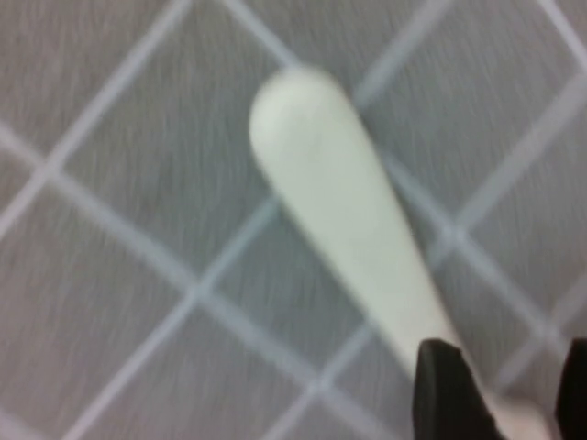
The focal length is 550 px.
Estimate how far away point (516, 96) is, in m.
0.131
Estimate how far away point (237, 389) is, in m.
0.136
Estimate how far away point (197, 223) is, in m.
0.122
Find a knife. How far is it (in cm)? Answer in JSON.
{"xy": [338, 212], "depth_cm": 12.6}
